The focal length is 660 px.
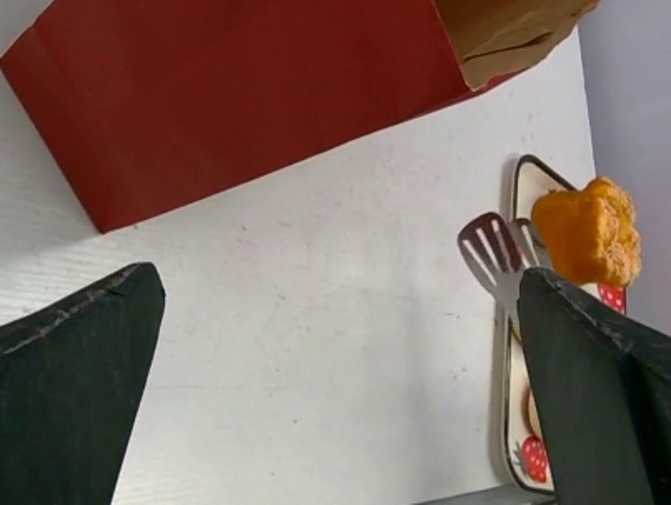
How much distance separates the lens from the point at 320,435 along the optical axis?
1.586ft

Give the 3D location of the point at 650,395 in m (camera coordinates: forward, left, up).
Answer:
(0.082, -0.040, -0.018)

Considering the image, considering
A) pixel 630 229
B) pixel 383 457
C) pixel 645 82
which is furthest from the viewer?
pixel 645 82

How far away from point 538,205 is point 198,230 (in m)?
0.442

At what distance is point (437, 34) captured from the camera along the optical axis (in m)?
0.194

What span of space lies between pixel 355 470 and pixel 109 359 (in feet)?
1.345

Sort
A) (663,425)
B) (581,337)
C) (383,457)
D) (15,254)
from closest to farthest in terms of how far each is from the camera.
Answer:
(663,425) → (581,337) → (15,254) → (383,457)

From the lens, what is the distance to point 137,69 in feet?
0.950

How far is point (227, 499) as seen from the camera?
424mm

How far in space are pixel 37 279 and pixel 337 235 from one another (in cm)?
23.2

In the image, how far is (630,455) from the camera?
0.289 ft

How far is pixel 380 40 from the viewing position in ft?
0.682

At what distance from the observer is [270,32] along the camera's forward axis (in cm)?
23.5

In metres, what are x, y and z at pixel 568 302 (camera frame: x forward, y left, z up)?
(0.116, -0.042, -0.009)

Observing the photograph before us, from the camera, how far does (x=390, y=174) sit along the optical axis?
0.580m

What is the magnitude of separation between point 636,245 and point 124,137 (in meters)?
0.599

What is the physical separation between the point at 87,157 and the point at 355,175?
24.7 centimetres

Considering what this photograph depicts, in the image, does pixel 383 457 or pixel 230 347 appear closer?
pixel 230 347

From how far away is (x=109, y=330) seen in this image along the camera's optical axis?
0.122 meters

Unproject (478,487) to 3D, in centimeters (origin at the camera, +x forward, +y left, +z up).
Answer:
(60.1, -13.0, -21.2)

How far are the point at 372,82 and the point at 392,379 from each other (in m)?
0.366

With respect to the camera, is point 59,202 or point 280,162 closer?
point 280,162

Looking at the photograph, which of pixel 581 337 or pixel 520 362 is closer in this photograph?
pixel 581 337
